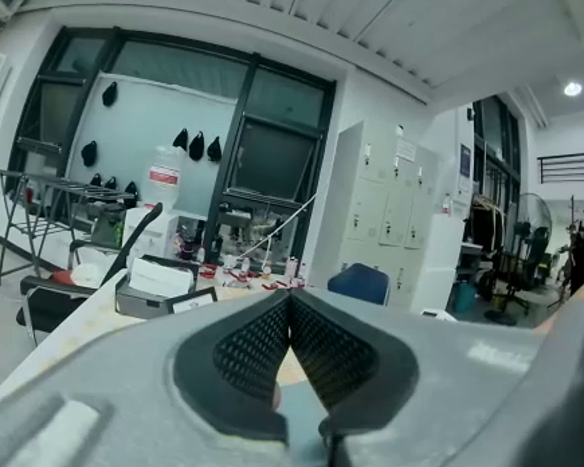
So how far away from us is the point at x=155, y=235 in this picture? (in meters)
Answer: 1.237 m
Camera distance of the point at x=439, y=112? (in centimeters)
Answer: 196.2 cm
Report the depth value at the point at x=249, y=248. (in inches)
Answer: 85.7 in
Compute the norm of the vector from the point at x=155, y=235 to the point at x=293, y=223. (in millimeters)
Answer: 1441 mm
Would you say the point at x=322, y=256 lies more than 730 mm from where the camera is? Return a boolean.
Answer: True
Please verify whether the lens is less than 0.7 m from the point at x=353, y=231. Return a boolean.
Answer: False
